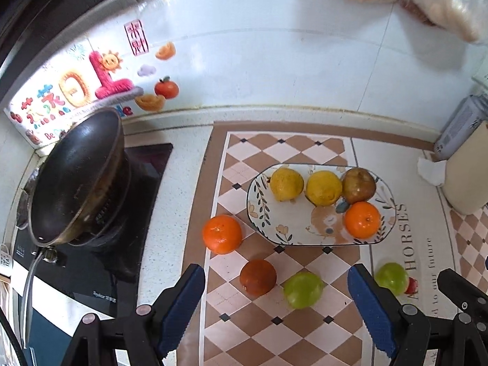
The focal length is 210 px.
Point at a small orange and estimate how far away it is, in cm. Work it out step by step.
Position in the image: (222, 235)
Endpoints: (206, 247), (237, 222)
Apparent span = √((237 - 206)² + (247 - 222)²) = 40 px
Real span ≈ 6.2 cm
Depth = focal length × real span / apparent span = 210 × 6.2 / 40 = 32.5 cm
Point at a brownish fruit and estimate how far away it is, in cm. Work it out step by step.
Position in the image: (359, 185)
Endpoints: (353, 167), (361, 201)
Apparent span = √((361 - 353)² + (201 - 167)²) = 35 px
Real span ≈ 6.0 cm
Depth = focal length × real span / apparent span = 210 × 6.0 / 35 = 36.0 cm
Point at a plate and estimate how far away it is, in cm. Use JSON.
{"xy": [295, 221], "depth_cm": 37.0}
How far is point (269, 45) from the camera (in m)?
0.310
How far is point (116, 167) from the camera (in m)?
0.282
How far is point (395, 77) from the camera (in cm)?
34.2
